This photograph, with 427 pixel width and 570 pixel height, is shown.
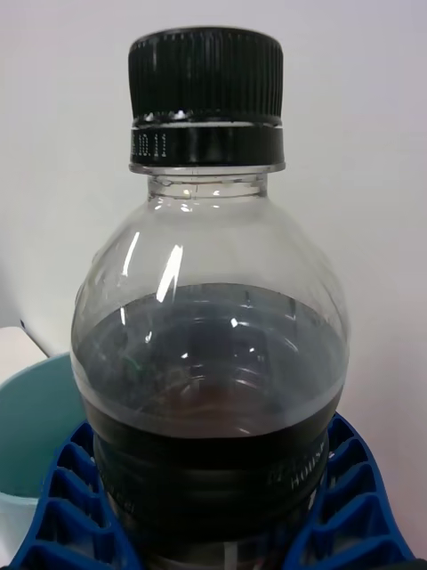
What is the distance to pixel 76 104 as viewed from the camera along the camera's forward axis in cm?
35.1

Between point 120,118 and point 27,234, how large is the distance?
0.38 metres

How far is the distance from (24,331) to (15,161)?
0.43 metres

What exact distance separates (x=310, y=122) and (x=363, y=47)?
0.04 m

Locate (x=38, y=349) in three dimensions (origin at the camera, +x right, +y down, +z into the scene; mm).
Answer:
(-360, 130, 732)

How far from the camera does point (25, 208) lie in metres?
0.56

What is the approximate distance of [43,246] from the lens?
21.70 inches

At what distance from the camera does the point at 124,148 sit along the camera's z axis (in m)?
0.31

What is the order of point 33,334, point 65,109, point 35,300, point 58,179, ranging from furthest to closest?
point 33,334 → point 35,300 → point 58,179 → point 65,109

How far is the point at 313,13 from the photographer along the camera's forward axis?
16.6 cm

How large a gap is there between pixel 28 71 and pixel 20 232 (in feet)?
0.94

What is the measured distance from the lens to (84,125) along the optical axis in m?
0.35

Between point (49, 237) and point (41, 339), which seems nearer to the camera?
point (49, 237)

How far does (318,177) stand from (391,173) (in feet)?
0.12

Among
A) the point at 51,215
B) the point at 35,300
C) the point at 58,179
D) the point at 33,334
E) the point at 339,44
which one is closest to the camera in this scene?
the point at 339,44

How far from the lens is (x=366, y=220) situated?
183 millimetres

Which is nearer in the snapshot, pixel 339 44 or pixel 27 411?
pixel 339 44

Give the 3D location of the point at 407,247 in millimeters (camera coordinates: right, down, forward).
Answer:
(102, -21, 178)

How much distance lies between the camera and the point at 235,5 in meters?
0.19

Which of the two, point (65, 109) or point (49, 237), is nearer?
point (65, 109)

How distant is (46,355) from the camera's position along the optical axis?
728 millimetres

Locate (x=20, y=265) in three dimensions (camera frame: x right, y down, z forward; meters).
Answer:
(-0.368, -0.042, 0.676)

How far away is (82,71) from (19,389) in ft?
0.98
